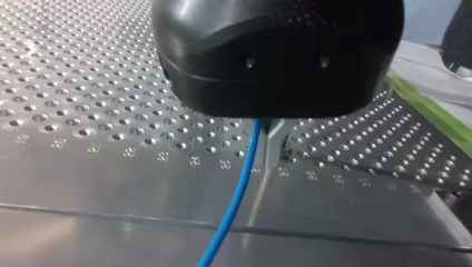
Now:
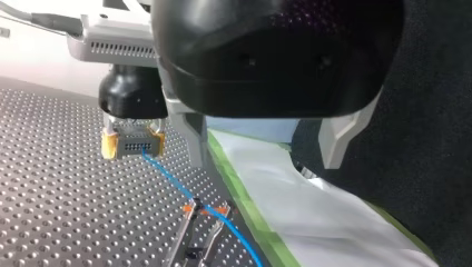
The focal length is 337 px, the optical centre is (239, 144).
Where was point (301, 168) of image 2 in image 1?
[456, 68]
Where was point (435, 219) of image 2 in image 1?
out of view
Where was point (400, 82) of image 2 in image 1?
out of view
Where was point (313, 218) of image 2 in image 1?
out of view
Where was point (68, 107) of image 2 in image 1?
out of view
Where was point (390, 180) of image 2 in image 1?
out of view
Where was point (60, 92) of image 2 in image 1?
out of view
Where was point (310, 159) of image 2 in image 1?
[468, 55]
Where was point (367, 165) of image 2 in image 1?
out of view
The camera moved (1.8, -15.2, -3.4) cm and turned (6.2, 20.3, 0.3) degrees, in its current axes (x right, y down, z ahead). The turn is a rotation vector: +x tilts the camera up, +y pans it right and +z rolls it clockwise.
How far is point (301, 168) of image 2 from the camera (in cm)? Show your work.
Match in image 1: (456, 68)
Lens distortion: small
Without the rotation = (456, 68) rotated by (-6.2, -20.3, -0.3) degrees = (311, 113)
Parallax in y = 113 - 168 = -55 px
Pixels from centre = 113 - 144 = -31 px
Depth = (focal length * move down - pixels from centre * move ahead) / parallax = (337 * (-15.2) - (-31) * (-3.4)) / (-55) = (-5122.4 - 105.4) / (-55) = -5227.8 / (-55) = 95.1 cm
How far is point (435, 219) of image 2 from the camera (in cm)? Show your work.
Match in image 1: out of view, so can't triangulate
Depth: about 73.2 cm
